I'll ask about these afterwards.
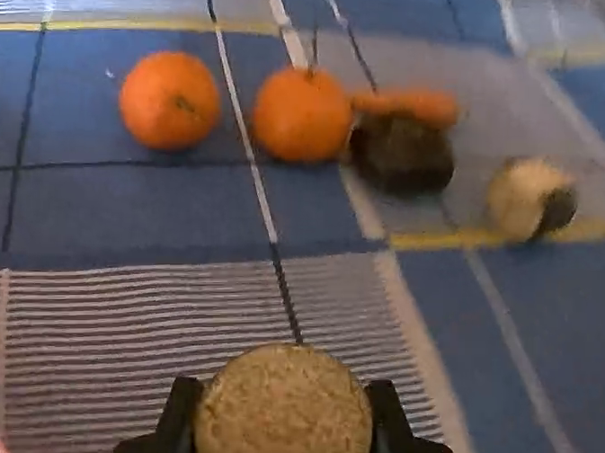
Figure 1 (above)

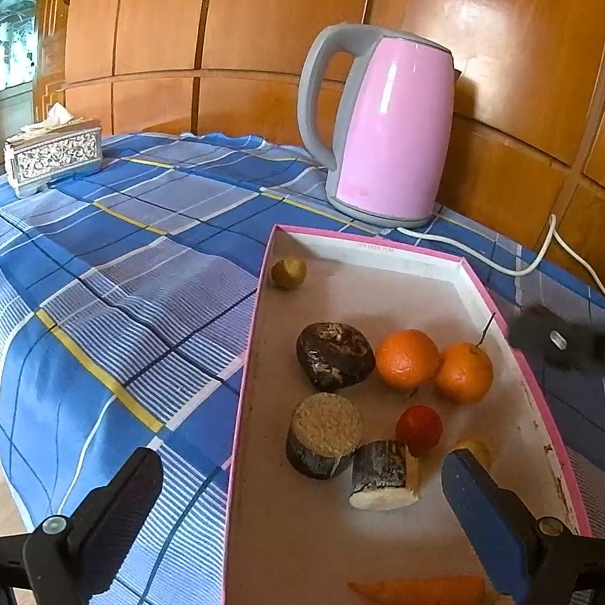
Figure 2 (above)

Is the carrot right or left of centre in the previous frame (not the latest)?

right

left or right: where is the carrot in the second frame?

right

